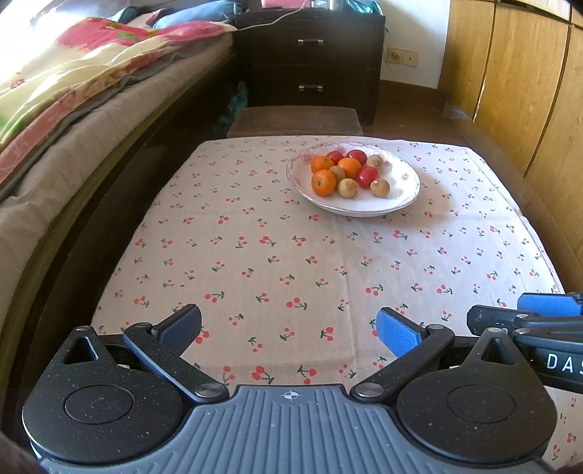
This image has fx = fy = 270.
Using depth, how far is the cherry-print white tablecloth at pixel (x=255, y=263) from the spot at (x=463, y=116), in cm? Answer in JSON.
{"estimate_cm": 128.5}
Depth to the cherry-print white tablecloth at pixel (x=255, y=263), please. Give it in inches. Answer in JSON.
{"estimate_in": 11.5}
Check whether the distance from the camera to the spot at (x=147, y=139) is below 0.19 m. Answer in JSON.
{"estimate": false}
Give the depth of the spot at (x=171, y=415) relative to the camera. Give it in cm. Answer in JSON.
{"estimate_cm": 4.9}
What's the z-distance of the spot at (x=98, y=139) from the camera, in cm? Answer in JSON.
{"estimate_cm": 27.1}
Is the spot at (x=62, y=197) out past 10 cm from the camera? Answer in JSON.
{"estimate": true}
